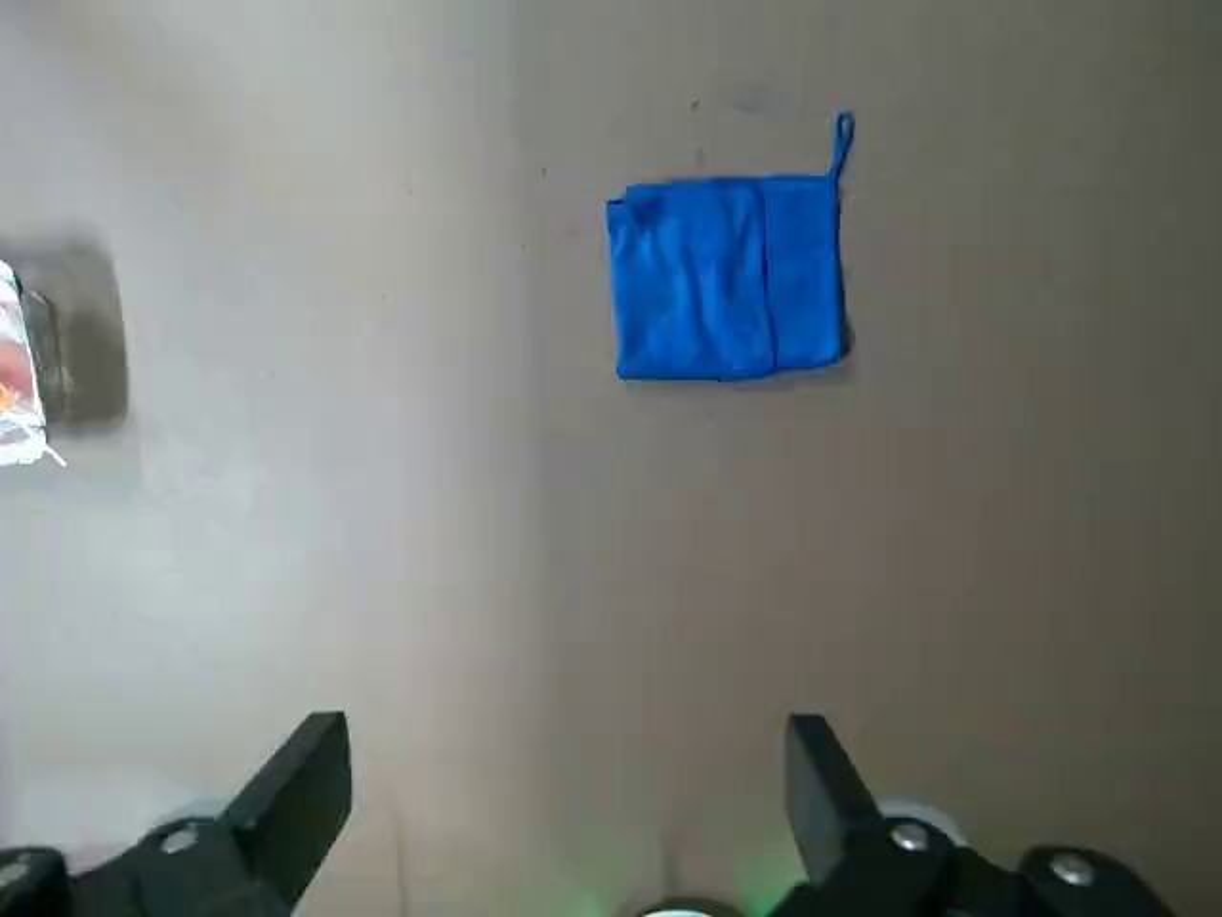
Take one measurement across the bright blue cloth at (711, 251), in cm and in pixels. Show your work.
Actual span: about 17.0 cm
Opposite edges: (609, 259), (836, 242)
Span in pixels = sqrt((836 - 609)^2 + (259 - 242)^2) = 228 px
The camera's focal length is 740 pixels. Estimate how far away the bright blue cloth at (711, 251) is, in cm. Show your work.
Distance = focal length * actual span / span in pixels = 740 * 17.0 / 228 = 55.2 cm
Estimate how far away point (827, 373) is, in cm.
57.2
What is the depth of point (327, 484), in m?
0.60
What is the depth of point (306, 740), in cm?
12.7
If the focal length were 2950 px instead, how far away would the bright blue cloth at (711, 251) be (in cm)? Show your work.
Distance = focal length * actual span / span in pixels = 2950 * 17.0 / 228 = 220.0 cm
